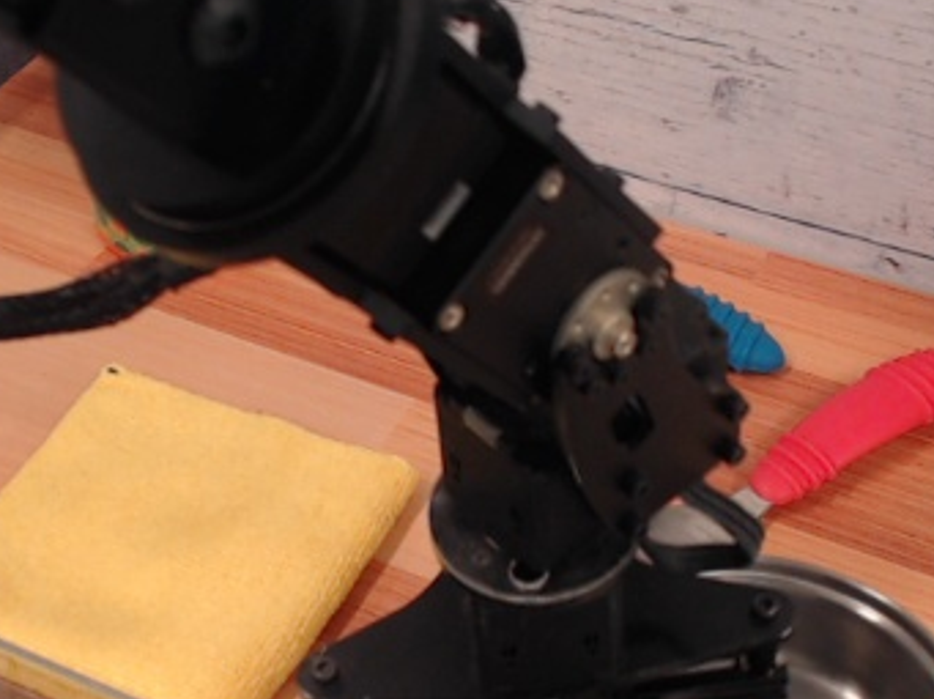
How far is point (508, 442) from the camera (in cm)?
27.6
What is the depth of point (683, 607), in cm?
34.5
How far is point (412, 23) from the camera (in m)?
0.18
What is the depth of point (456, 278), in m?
0.23
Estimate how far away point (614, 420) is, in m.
0.26
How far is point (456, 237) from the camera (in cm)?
22.7
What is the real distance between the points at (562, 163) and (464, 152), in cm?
1.5
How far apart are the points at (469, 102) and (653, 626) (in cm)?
15.7
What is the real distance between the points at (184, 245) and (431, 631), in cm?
16.6
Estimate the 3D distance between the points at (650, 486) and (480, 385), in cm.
3.4
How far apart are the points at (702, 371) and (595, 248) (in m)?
0.06
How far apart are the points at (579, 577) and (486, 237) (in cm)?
9.1
